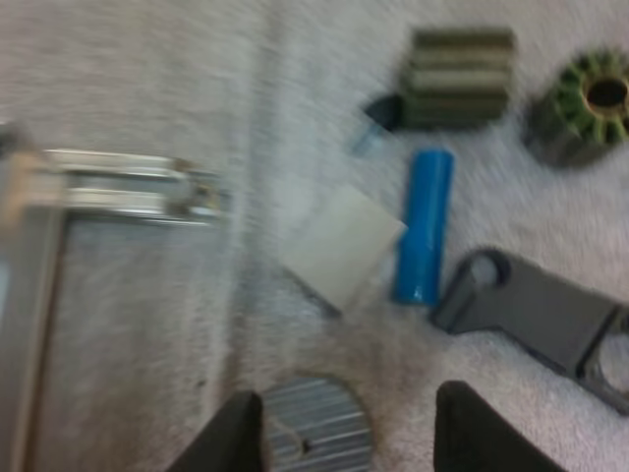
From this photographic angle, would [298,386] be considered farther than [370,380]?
No

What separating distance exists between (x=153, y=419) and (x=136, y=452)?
1.4cm

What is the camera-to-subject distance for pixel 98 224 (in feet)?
0.859

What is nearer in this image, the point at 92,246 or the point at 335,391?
the point at 335,391

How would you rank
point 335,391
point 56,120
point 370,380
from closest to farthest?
1. point 335,391
2. point 370,380
3. point 56,120

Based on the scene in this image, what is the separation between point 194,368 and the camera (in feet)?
0.816

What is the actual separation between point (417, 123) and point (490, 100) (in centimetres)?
3.0

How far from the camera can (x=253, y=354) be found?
249 mm

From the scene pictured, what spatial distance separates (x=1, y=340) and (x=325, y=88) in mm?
166

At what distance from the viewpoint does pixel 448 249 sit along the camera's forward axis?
0.254 meters

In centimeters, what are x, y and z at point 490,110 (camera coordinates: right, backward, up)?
(6.6, -24.3, 5.5)

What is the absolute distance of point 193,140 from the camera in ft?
0.882

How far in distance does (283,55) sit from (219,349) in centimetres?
13.6

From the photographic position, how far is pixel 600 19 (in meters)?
0.275

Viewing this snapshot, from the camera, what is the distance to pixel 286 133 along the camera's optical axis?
268mm

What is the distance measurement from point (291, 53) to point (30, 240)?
0.138 m

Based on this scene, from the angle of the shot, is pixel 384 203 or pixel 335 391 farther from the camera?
pixel 384 203

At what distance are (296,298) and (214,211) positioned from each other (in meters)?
0.051

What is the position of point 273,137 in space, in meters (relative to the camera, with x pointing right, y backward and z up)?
(-0.024, -0.268, 0.049)

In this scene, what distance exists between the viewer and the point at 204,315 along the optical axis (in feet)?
0.830

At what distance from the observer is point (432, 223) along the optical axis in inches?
9.57

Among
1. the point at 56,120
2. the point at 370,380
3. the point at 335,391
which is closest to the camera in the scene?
the point at 335,391

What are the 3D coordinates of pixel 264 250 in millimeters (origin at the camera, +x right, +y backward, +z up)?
(-27, -257, -1)
